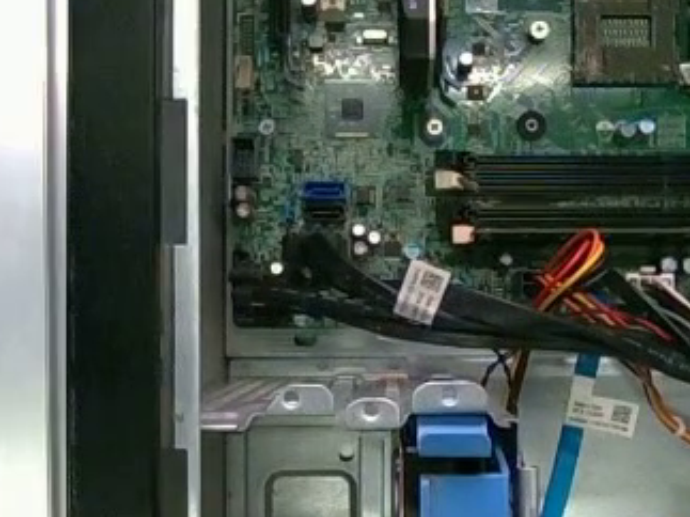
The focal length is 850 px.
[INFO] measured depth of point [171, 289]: 18.8 centimeters
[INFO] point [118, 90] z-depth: 18.5 centimeters
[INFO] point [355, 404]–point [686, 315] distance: 14.7 centimeters
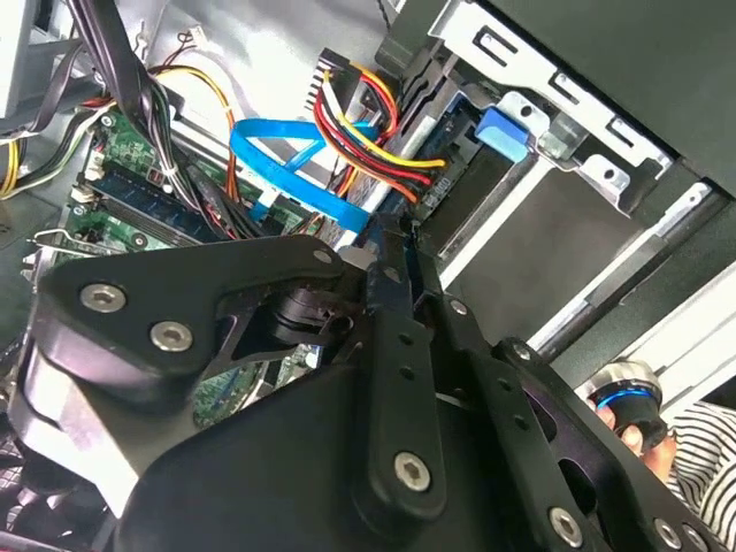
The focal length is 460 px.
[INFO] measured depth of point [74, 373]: 6.6 centimeters
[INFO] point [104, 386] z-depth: 6.6 centimeters
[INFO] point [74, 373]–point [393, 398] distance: 4.8 centimeters
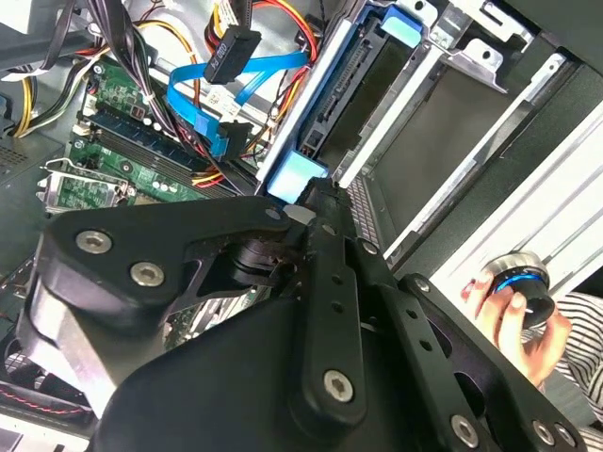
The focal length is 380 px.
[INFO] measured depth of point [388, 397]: 7.5 centimeters
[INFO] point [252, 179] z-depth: 27.0 centimeters
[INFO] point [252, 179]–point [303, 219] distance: 15.5 centimeters
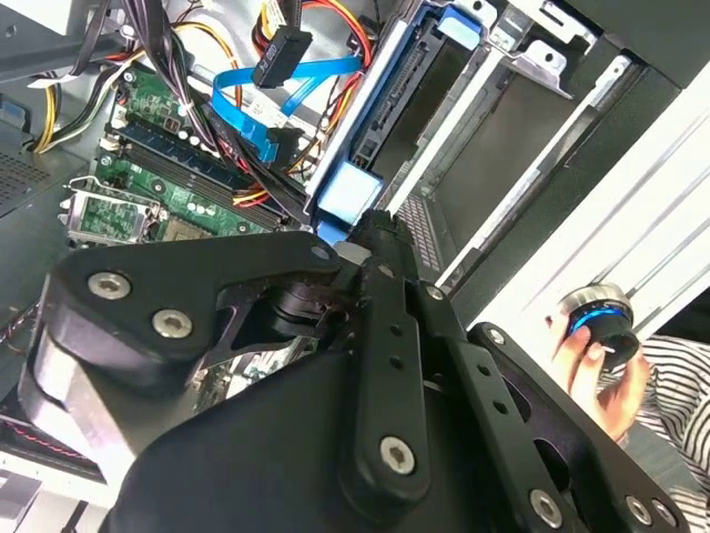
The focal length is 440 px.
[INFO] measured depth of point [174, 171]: 34.4 centimeters
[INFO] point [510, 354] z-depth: 11.3 centimeters
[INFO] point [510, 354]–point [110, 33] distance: 30.3 centimeters
